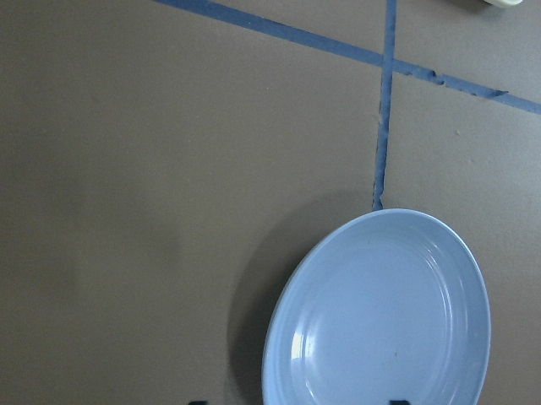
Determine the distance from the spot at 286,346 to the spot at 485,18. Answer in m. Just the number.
0.325

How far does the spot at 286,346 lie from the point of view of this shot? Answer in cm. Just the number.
24.8

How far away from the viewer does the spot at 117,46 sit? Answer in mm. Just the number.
216

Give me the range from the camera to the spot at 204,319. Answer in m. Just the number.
0.239

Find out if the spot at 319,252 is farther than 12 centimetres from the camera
Yep.

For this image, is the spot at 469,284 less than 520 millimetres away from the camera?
Yep.

